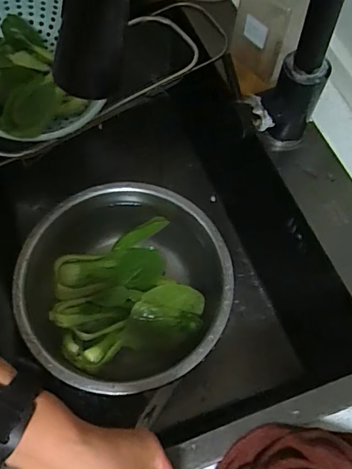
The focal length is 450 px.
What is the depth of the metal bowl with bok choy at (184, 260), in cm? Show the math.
Edge pixels: (12, 289), (234, 289)
True size ~ 29.1 cm
Apparent size = 234 - 12 = 222 px
Depth = focal length * true size / apparent size = 450 * 29.1 / 222 = 59.0 cm
